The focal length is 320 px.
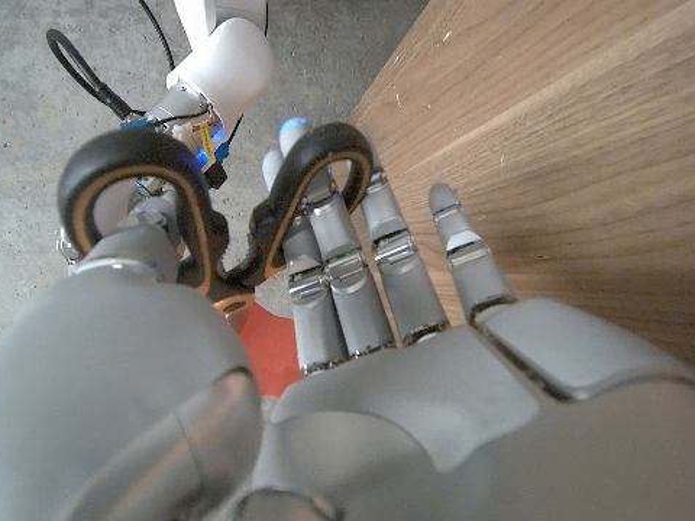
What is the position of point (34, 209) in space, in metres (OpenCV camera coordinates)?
(-0.692, -0.104, 0.675)

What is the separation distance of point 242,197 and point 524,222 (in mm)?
719

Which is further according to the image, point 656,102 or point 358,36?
point 358,36

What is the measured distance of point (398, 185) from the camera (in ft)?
1.236

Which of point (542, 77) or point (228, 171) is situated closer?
point (542, 77)

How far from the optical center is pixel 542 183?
0.214m

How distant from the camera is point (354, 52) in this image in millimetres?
943

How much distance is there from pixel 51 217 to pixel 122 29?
1.433ft

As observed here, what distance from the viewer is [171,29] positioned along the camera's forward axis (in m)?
0.778

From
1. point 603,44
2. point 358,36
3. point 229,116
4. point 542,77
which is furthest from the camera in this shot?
point 358,36

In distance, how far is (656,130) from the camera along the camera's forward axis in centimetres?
15.8

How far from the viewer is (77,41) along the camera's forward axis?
713 millimetres

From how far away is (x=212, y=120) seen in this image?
1.095ft

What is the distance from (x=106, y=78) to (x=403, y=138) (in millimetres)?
777

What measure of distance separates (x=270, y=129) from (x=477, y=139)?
710mm

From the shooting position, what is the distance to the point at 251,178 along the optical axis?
830 millimetres

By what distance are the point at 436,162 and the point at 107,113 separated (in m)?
0.801

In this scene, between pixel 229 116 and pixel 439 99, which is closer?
pixel 439 99

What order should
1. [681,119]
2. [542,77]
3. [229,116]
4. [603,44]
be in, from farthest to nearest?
[229,116], [542,77], [603,44], [681,119]

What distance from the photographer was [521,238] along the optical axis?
9.34 inches

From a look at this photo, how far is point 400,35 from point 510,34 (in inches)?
36.35

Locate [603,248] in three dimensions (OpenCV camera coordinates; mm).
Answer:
(142, -6, 189)

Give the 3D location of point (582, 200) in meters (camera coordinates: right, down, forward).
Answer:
(0.134, -0.031, 0.193)
